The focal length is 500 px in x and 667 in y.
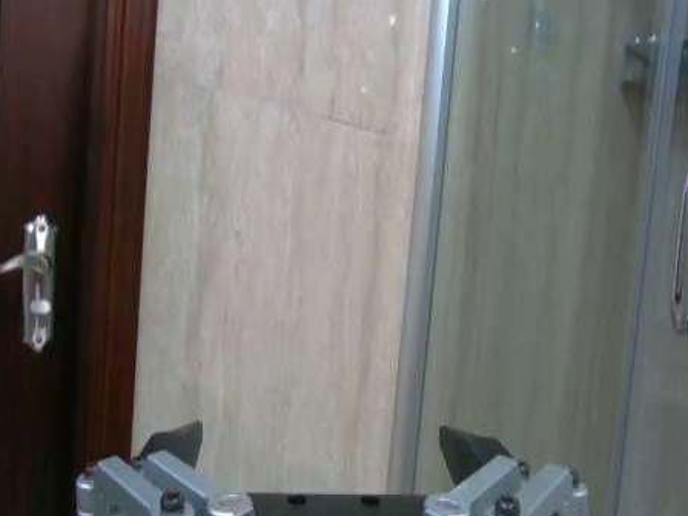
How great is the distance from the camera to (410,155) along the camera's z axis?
0.929 metres

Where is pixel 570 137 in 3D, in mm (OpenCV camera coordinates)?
(322, -129, 745)

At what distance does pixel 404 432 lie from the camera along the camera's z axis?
0.913m

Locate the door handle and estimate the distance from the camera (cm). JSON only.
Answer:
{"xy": [28, 283], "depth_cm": 66.8}

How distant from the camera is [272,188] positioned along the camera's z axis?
77.7 centimetres

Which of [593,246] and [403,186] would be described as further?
[403,186]

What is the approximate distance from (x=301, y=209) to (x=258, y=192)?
78 millimetres

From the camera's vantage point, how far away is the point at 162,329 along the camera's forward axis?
2.269ft

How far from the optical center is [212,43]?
2.355 ft

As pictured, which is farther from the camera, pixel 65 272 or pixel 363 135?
pixel 363 135

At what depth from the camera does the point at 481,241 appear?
852 mm

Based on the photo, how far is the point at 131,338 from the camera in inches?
25.62

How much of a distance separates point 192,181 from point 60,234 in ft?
0.669

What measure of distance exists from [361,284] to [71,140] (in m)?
0.494

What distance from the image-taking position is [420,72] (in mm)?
934

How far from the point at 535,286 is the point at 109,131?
0.626 m

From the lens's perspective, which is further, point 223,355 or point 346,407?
point 346,407

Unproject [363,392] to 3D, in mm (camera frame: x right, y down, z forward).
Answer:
(33, 179, 892)
